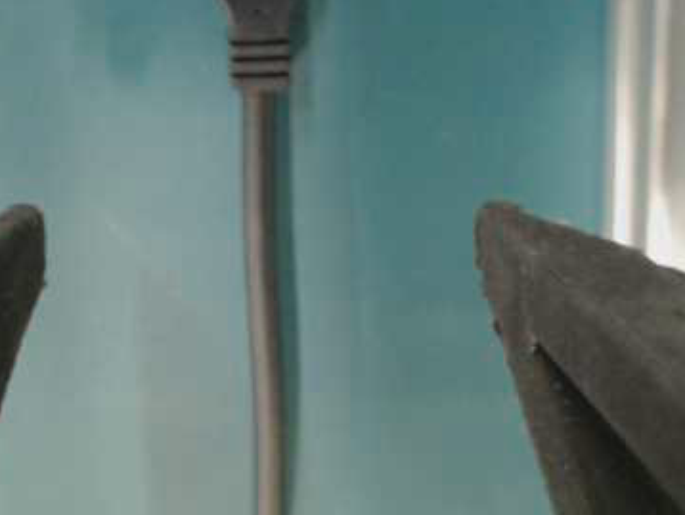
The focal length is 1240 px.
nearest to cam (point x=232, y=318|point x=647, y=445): point x=647, y=445
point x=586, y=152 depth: 19.9 centimeters
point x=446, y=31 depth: 19.1 centimeters
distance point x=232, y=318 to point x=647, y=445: 11.8 centimeters
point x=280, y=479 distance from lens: 22.2 centimeters
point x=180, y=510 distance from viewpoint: 22.5 centimeters
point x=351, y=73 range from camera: 19.3 centimeters
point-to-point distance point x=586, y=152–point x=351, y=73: 4.0 centimeters
